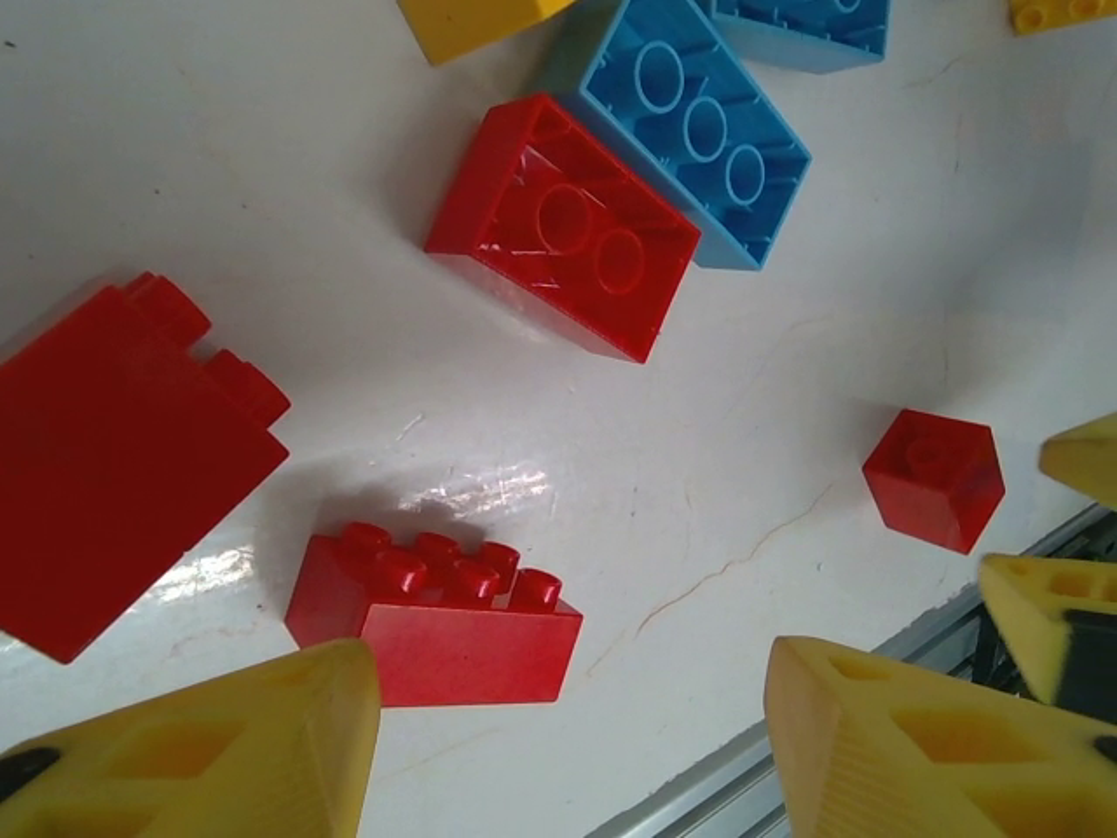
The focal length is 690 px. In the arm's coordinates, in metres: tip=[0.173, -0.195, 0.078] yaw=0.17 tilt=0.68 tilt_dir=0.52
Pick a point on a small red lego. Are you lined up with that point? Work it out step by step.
Small red lego: pixel (463, 629)
Spot straight below the gripper: (441, 575)
Error right in the picture ≈ 0.001 m
Error up in the picture ≈ -0.009 m
Picture right, in the arm's axes = (cos(yaw), sin(yaw)) = (cos(0.17), sin(0.17)) = (0.986, 0.169)
Picture up, in the arm's axes = (-sin(yaw), cos(yaw)) = (-0.169, 0.986)
Move = error right × picture right + error up × picture up = 0.001 × (0.986, 0.169) + (-0.009) × (-0.169, 0.986) = (0.003, -0.009) m
New position = tip + move = (0.173, -0.195) + (0.003, -0.009) = (0.176, -0.204) m
Distance to move = √(0.003² + (-0.009)²) = 0.009 m
Lined up (within 0.02 m)? 0.009 < 0.02, so yes
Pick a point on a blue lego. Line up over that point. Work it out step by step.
Blue lego: pixel (646, 70)
Spot straight below the gripper: (441, 575)
Error right in the picture ≈ 0.053 m
Error up in the picture ≈ 0.091 m
Picture right, in the arm's axes = (cos(yaw), sin(yaw)) = (cos(0.17), sin(0.17)) = (0.986, 0.169)
Picture up, in the arm's axes = (-sin(yaw), cos(yaw)) = (-0.169, 0.986)
Move = error right × picture right + error up × picture up = 0.053 × (0.986, 0.169) + 0.091 × (-0.169, 0.986) = (0.037, 0.099) m
New position = tip + move = (0.173, -0.195) + (0.037, 0.099) = (0.210, -0.096) m
Distance to move = √(0.037² + 0.099²) = 0.106 m
Lined up before the move (within 0.02 m)? 0.106 ≥ 0.02, so no
